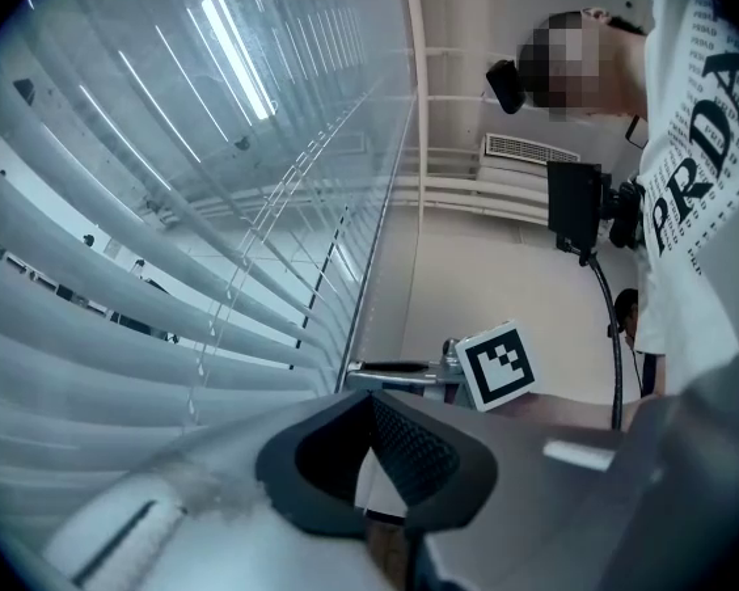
Q1. Of the spot at pixel (408, 355) and the spot at pixel (514, 243), which one is farther from the camera?
A1. the spot at pixel (514, 243)

Q2. Find the distance between the spot at pixel (431, 285) and the camera.
A2. 1.94 m

Q3. Report the point-to-point distance between the spot at pixel (514, 243) and the spot at pixel (455, 279).
A3. 0.97 m

Q4. Camera-to-spot at pixel (485, 254) range?
A4. 2.01 m

